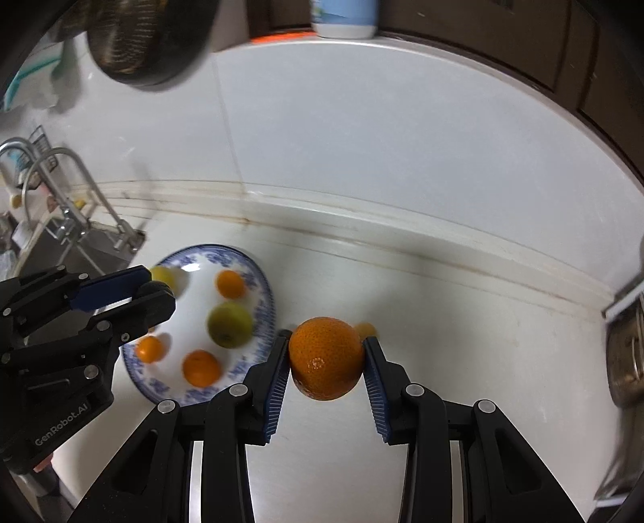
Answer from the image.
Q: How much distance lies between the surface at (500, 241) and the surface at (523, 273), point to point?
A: 2.7 inches
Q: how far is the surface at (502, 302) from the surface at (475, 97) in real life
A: 10.6 inches
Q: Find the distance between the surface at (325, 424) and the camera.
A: 8.5 inches
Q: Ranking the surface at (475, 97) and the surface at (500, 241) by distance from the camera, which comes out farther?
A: The surface at (500, 241)
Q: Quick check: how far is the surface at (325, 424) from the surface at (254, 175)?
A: 12.0 inches
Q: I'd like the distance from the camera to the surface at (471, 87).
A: 5.5 inches
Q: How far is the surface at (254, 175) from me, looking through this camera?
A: 11.7 inches
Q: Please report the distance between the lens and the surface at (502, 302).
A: 11.3 inches
